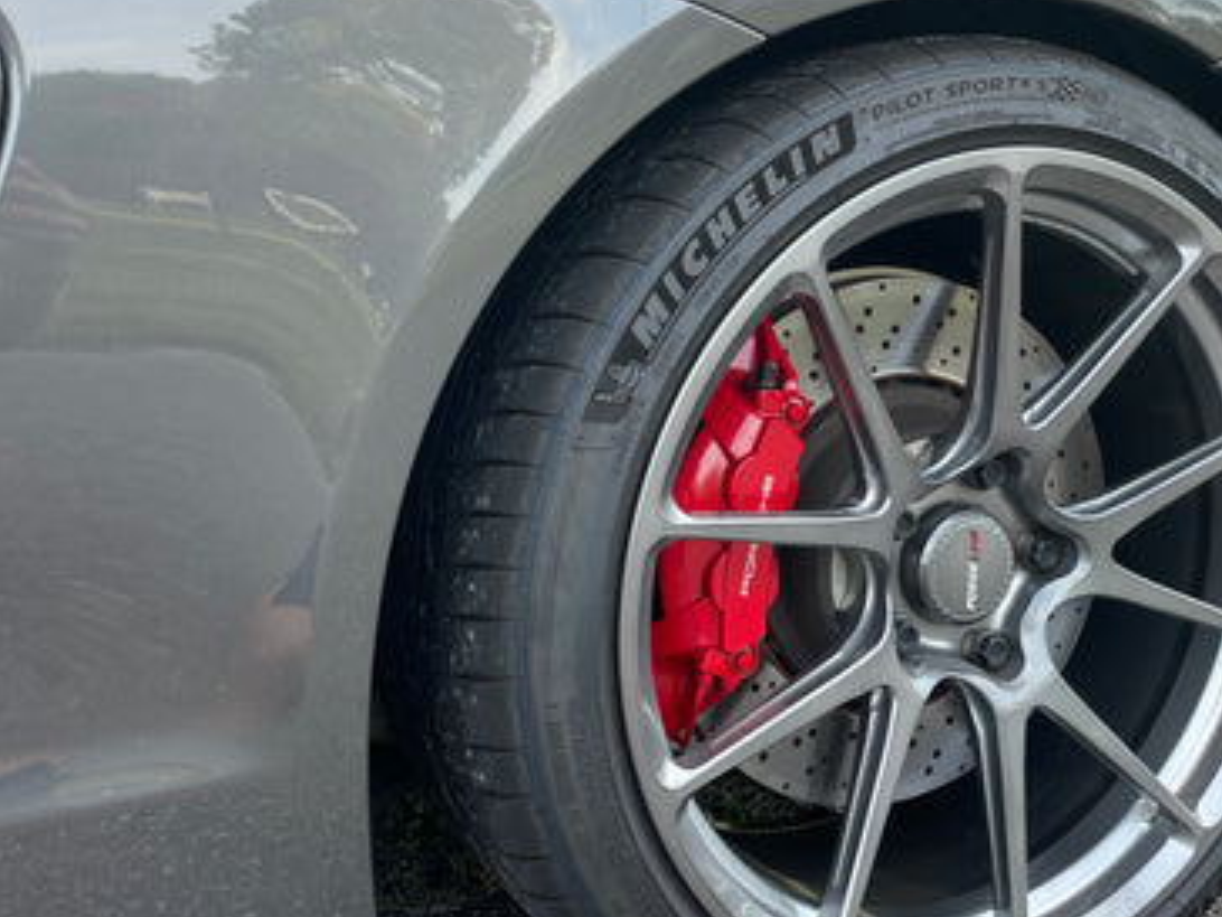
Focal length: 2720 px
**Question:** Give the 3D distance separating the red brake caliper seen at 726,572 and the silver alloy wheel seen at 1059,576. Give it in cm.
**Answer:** ~21.1 cm

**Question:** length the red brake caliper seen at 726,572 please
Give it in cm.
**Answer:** ~24.5 cm

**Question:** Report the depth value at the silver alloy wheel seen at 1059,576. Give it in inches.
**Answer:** ~64.9 in

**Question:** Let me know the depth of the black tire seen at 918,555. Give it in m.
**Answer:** ~1.566 m

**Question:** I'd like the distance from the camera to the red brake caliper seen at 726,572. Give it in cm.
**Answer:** ~156.8 cm

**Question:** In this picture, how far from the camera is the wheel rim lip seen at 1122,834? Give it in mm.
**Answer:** ~1689 mm

